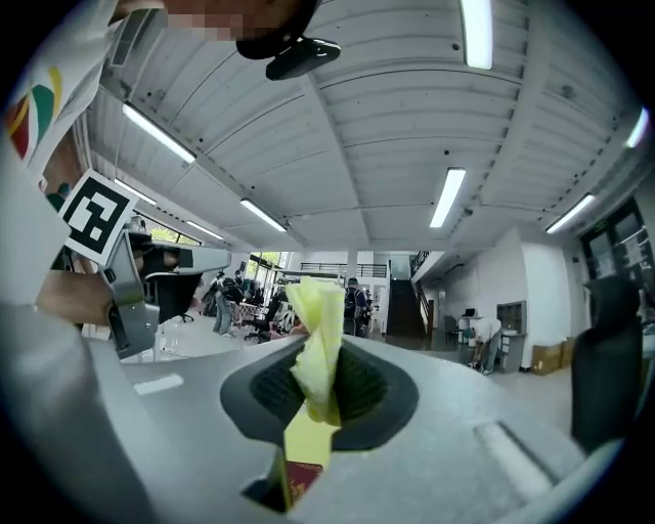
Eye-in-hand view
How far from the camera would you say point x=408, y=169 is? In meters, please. Looks like 1.687 m.
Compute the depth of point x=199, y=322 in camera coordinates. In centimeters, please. Depth: 301.9 cm.
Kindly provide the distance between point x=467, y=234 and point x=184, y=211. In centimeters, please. The distance is about 703.3 cm.
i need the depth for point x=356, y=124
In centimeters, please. Point x=356, y=124 sits about 128.0 cm away.
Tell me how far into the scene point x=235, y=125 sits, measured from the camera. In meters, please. 1.322 m or so.
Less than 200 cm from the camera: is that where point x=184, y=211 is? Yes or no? no
